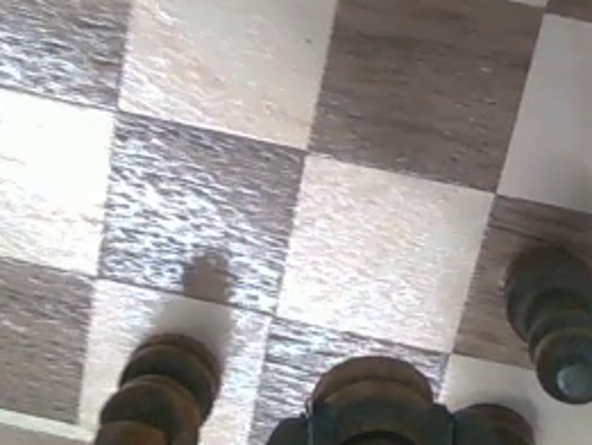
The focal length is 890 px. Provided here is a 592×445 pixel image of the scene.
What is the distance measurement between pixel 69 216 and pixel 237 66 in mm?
39

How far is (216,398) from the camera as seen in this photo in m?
0.16

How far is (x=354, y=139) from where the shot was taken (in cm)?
13.9

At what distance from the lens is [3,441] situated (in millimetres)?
168

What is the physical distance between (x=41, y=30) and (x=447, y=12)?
6.2 centimetres

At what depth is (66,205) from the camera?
149mm

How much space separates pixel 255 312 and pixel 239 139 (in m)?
0.03

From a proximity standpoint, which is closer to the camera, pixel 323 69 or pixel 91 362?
pixel 323 69

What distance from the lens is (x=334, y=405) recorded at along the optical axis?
95 mm

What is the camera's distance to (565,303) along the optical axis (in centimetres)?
13.1

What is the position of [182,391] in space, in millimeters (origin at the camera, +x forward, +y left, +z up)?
(144, 18, -26)

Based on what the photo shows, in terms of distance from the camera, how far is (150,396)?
0.456 feet

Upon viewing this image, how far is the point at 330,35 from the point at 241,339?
0.179ft

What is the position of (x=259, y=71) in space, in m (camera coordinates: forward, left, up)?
(0.136, 0.006, 0.023)

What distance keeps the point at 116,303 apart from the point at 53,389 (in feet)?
0.07

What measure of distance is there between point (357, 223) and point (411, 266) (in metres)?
0.01

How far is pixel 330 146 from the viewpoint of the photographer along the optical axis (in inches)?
5.50

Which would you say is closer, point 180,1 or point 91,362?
point 180,1

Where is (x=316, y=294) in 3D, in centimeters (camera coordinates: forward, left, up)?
(15.0, -0.4, -1.2)

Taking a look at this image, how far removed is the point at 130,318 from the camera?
0.15 metres
